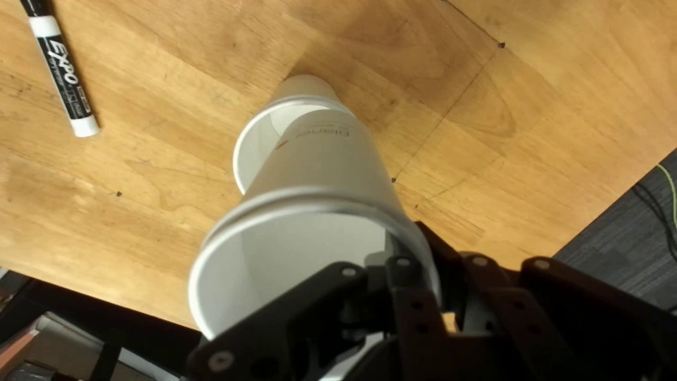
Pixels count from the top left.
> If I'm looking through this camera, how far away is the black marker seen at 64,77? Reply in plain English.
30.4 cm or so.
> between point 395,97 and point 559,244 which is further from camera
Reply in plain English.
Point 559,244 is the farther one.
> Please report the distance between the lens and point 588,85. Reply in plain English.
Depth: 35.7 cm.
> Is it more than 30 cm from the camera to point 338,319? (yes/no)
No
